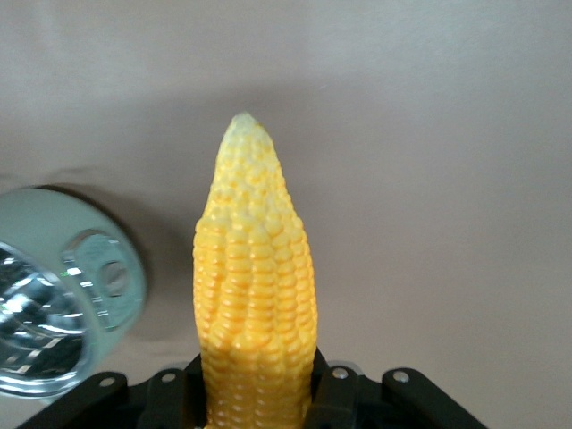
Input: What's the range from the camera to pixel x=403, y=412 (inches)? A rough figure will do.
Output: 4 in.
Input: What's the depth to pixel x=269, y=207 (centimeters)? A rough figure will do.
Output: 12 cm.
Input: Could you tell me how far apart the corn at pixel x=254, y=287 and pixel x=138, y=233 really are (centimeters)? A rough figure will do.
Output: 41 cm.
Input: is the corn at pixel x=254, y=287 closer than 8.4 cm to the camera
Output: No.
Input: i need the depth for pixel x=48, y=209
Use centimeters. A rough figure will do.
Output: 40 cm.
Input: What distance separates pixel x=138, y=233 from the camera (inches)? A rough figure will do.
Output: 19 in.
